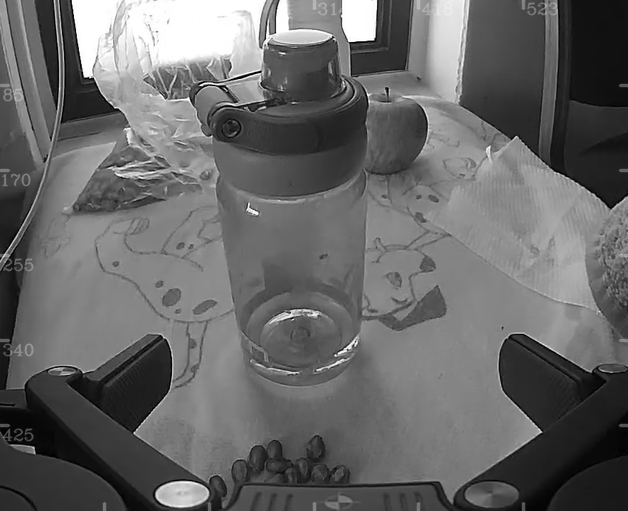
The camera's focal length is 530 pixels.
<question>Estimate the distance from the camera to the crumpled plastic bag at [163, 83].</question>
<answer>approximately 16.2 inches</answer>
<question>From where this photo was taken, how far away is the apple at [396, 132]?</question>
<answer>approximately 17.6 inches</answer>
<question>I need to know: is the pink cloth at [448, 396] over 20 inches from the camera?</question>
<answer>no</answer>
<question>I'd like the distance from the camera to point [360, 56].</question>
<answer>approximately 26.7 inches</answer>
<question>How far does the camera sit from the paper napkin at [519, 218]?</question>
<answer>approximately 16.2 inches</answer>
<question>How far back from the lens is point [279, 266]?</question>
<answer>approximately 9.5 inches</answer>
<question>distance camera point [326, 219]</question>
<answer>approximately 9.0 inches</answer>
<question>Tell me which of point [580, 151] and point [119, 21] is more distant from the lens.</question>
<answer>point [580, 151]</answer>
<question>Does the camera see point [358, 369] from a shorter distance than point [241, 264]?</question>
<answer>no</answer>
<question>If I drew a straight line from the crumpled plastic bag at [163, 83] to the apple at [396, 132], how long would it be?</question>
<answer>approximately 8.0 inches</answer>
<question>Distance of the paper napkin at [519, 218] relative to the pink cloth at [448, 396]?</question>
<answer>approximately 7.5 inches</answer>
